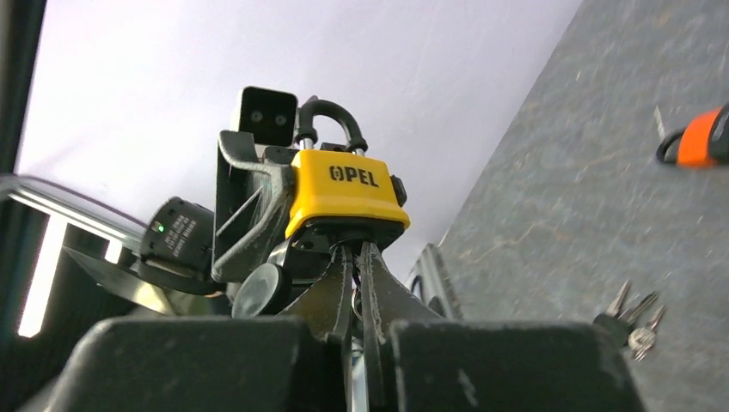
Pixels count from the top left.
Query: Which is nearer to us in this shot, the spot at pixel (x=720, y=288) or the spot at pixel (x=555, y=162)?
Result: spot at pixel (x=720, y=288)
Query: What's the additional depth of the spot at pixel (x=542, y=41) compared with the spot at pixel (x=584, y=123)? I need it in inches. Just the number.
Result: 10.2
Query: Depth to the spot at pixel (x=115, y=28), please. I need it in inches. Just the number.
Result: 28.9
Query: Let me know the depth of the spot at pixel (x=515, y=314). I need it in inches. Just the number.
Result: 16.7
Query: please estimate depth for the spot at pixel (x=461, y=261)
I need it in inches. Just the number.
Result: 24.9
